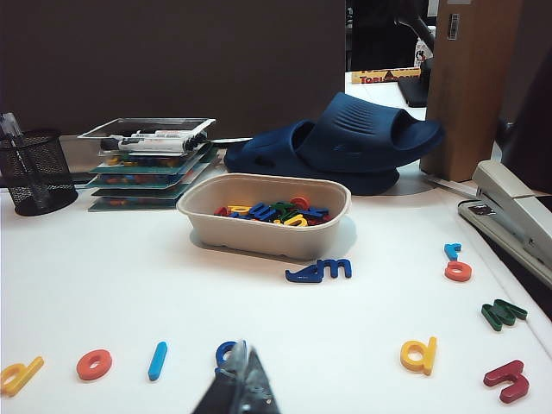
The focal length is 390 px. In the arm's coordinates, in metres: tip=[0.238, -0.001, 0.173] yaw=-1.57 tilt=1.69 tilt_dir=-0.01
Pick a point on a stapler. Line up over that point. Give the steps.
Stapler: pixel (513, 216)
Spot straight below the gripper: below the image
Offset right in the image ≈ 0.222 m
Offset up in the image ≈ 0.278 m
Image right, in the arm's axes = (cos(yaw), sin(yaw)) = (cos(-1.57), sin(-1.57)) = (0.001, -1.000)
Image up, in the arm's axes = (-sin(yaw), cos(yaw)) = (1.000, 0.001)
Move = offset right * image right + offset up * image up = 0.222 * (0.001, -1.000) + 0.278 * (1.000, 0.001) = (0.278, -0.222) m
New position = tip + move = (0.238, -0.001) + (0.278, -0.222) = (0.516, -0.223) m
Distance to move = sqrt(0.278^2 + (-0.222)^2) = 0.356 m
Lined up before the move (within 0.02 m)? 0.356 >= 0.02, so no
